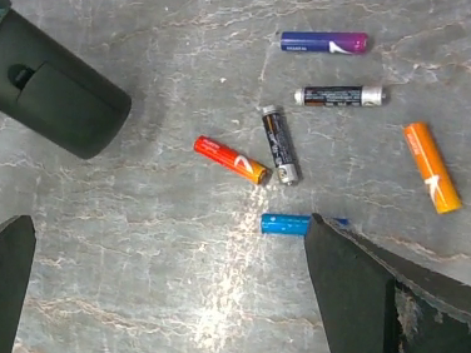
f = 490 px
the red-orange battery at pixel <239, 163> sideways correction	right by 3.8 cm
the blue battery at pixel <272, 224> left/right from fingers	right by 5.3 cm
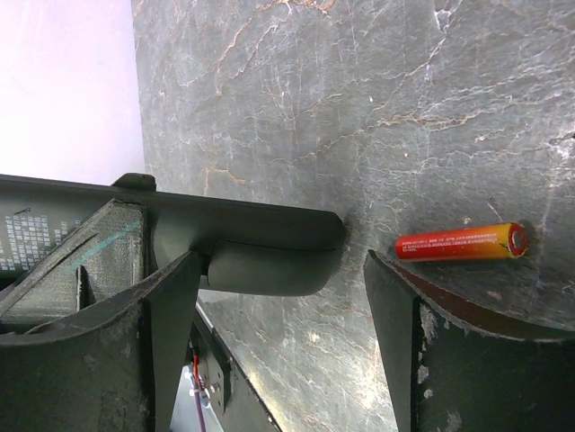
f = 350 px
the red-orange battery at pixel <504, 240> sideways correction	right by 6.5 cm
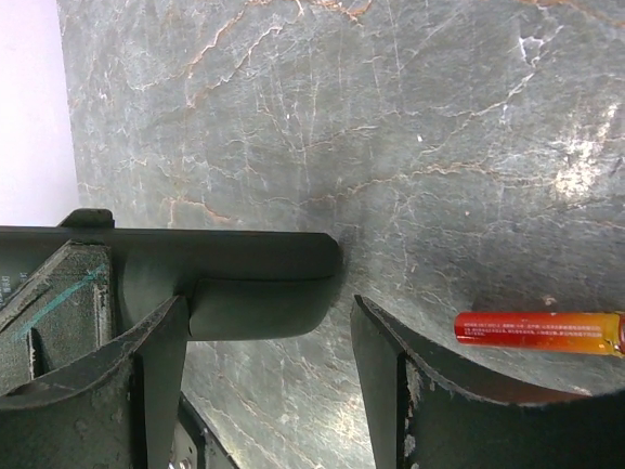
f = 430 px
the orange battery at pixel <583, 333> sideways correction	right by 7.8 cm
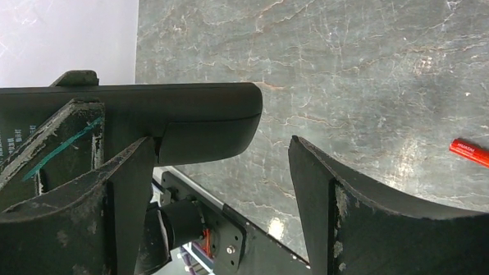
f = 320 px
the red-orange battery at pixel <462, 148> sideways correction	right by 17.8 cm
